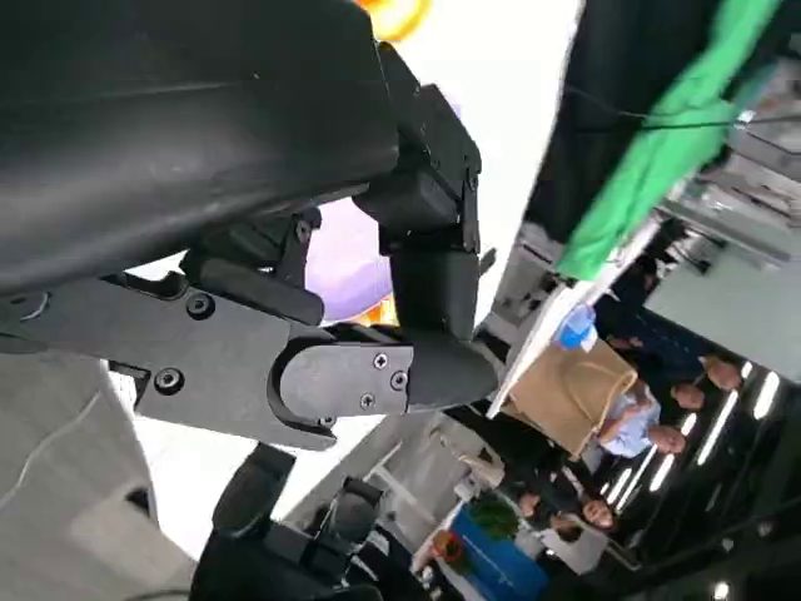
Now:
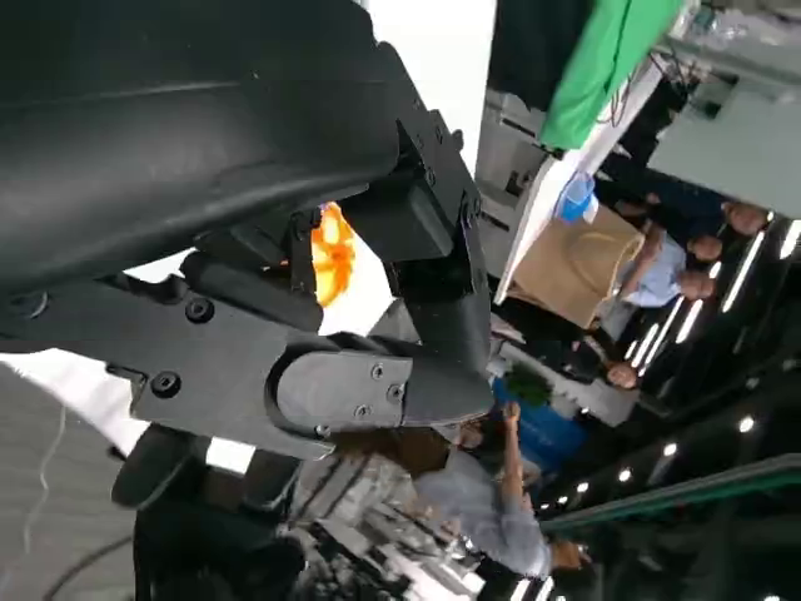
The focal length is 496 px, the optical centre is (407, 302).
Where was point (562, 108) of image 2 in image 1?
[580, 244]
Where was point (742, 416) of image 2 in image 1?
[715, 581]
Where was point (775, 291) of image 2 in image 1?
[748, 450]
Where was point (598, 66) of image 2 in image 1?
[615, 213]
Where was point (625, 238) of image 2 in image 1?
[619, 371]
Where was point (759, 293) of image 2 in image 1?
[732, 451]
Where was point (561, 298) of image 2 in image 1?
[553, 421]
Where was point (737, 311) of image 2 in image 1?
[711, 467]
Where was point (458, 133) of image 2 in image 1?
[493, 248]
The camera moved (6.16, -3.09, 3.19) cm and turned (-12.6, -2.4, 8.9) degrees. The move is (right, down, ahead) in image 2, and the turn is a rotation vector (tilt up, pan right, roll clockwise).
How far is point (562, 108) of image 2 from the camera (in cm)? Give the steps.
Same point in image 1: (580, 244)
Lens distortion: small
With the camera's turn undone = (580, 244) rotated by (12.6, 2.4, -8.9) degrees = (594, 97)
Parallax in x = 594 - 562 = 32 px
Pixels from centre = 594 - 407 = 187 px
Depth = (focal length * move right - pixels from centre * move ahead) / parallax = (496 * 6.16 - 187 * 3.19) / 32 = (3055.36 - 596.53) / 32 = 2458.83 / 32 = 76.8 cm
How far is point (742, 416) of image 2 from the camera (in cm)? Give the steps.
Same point in image 1: (715, 581)
Lens distortion: small
With the camera's turn undone = (715, 581) rotated by (12.6, 2.4, -8.9) degrees = (747, 409)
Parallax in y = 409 - 416 = -7 px, too small to triangulate
Depth by eye ~ 377.7 cm
